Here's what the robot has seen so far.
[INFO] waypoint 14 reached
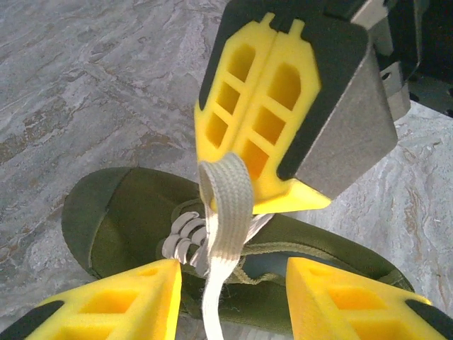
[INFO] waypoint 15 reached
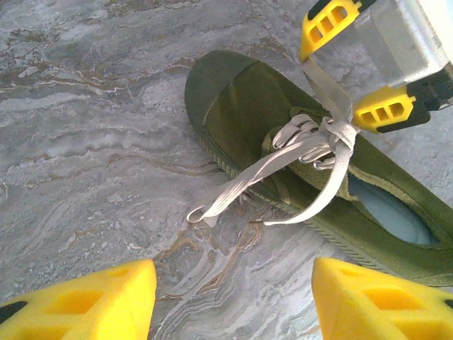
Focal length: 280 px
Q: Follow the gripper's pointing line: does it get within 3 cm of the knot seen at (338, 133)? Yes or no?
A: No
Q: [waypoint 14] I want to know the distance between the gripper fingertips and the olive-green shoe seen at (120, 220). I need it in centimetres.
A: 14.6
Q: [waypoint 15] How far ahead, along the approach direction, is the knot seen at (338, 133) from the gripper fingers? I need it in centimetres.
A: 8.9
